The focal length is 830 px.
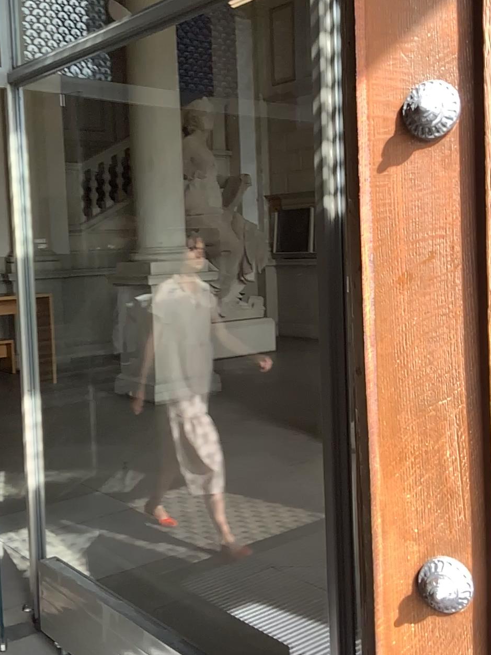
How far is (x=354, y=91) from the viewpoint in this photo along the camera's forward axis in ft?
3.09

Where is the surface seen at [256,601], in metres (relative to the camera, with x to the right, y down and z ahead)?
(0.05, 1.24, 3.83)

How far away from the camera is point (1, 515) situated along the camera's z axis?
5.06 m

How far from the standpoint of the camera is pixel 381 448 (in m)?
0.95

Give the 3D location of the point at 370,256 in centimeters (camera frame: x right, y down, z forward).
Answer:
(14, -8, 93)

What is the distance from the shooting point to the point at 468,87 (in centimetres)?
86

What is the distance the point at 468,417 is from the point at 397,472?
0.10 m

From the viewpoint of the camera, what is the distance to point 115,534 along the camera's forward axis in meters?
4.65

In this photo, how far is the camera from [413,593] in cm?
96

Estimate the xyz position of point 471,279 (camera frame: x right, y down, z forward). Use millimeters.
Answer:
(244, -51, 889)

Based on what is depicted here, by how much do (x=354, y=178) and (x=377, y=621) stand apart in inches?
20.5

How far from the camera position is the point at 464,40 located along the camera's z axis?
86 cm

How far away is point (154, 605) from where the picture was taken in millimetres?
3034

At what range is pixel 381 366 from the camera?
937 millimetres
